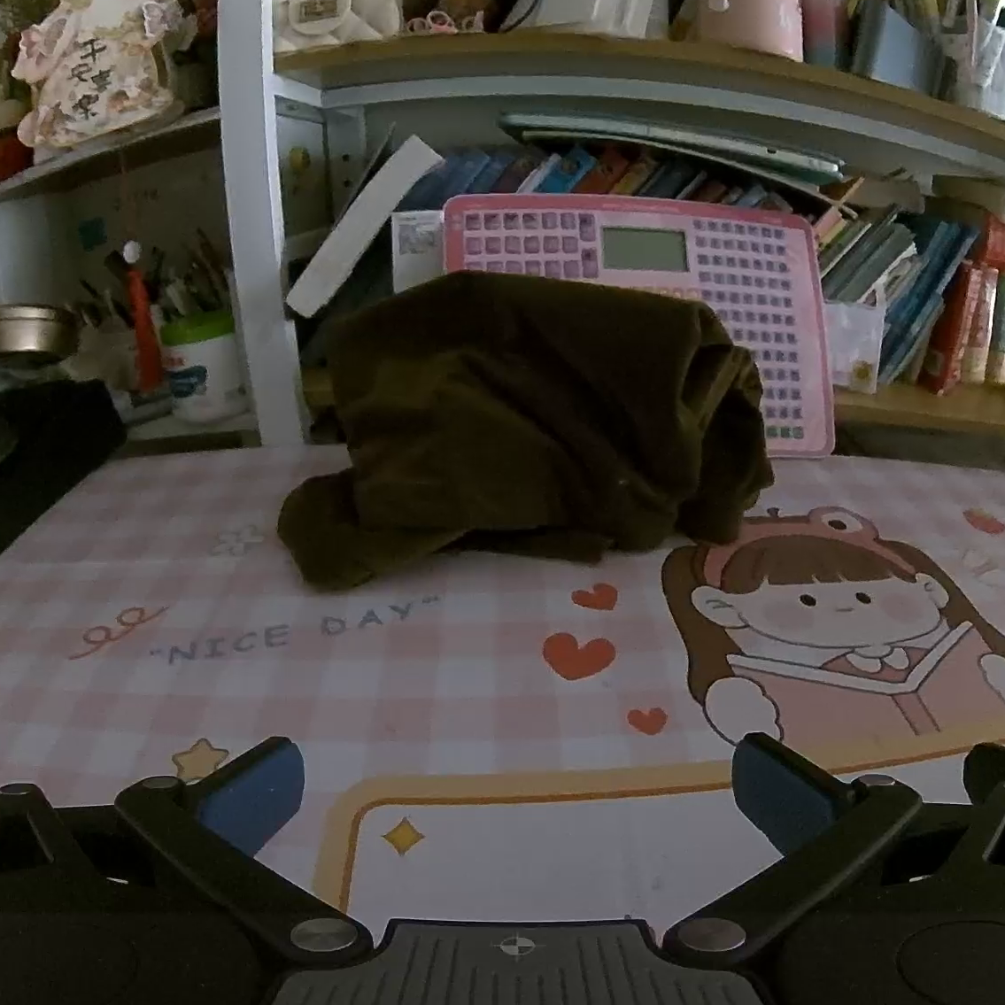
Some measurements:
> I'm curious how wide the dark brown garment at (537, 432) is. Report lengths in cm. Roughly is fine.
16 centimeters.
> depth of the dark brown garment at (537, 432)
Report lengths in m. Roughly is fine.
0.34 meters.
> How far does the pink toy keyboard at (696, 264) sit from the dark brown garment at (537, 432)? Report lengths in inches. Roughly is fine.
10 inches.
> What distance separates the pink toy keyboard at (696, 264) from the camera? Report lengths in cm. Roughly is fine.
48 centimeters.
